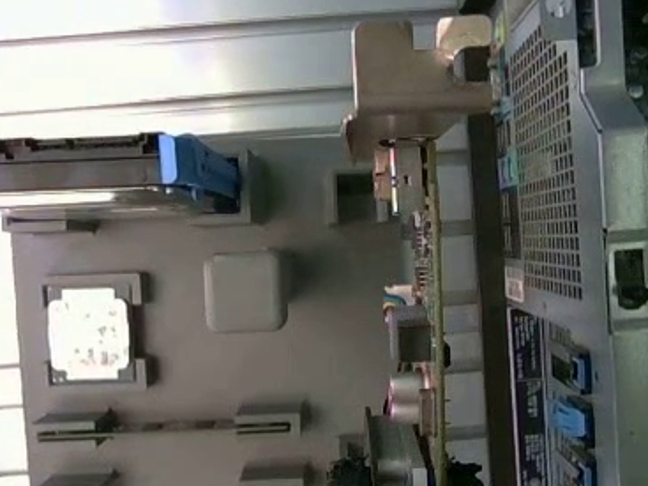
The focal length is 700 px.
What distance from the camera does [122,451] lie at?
1.299 feet

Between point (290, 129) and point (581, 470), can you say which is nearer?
point (581, 470)

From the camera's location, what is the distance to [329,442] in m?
0.393

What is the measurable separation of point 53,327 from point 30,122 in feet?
0.385

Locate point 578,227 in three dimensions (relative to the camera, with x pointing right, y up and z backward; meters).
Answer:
(0.094, 0.006, -0.251)

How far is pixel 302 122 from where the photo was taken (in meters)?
0.399

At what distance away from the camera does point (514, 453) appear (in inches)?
14.98

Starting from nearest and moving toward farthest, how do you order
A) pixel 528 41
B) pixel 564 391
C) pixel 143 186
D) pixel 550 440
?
pixel 143 186
pixel 528 41
pixel 564 391
pixel 550 440

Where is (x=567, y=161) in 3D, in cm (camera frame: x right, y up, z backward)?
(9.2, 3.0, -25.8)

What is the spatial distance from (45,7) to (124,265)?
151 mm

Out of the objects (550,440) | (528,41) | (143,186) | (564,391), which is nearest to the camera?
(143,186)

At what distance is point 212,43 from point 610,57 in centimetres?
23.2

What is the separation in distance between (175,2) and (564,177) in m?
0.246

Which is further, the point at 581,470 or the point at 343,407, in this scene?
the point at 343,407

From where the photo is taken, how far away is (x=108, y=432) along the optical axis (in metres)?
0.378

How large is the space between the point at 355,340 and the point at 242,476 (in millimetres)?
99

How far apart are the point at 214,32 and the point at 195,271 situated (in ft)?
0.439

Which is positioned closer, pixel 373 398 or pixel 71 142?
pixel 71 142

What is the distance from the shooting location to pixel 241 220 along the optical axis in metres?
0.356

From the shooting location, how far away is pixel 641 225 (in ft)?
0.736

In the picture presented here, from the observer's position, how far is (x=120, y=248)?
0.397 m

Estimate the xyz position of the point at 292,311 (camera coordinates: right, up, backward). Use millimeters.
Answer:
(-17, -39, -394)

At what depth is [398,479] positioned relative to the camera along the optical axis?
13.8 cm
